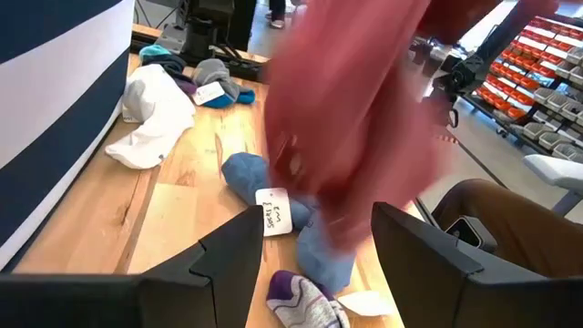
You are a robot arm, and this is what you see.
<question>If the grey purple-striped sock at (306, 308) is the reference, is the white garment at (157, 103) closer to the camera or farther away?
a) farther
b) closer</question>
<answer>a</answer>
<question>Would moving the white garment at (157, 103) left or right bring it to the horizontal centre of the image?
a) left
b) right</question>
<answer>b</answer>
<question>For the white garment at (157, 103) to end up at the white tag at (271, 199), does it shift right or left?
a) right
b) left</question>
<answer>a</answer>
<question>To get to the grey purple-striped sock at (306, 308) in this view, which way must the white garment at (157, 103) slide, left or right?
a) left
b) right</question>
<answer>b</answer>
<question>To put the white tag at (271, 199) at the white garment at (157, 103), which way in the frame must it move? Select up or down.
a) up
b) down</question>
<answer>a</answer>
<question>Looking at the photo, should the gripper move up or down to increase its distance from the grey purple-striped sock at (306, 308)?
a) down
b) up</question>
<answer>b</answer>
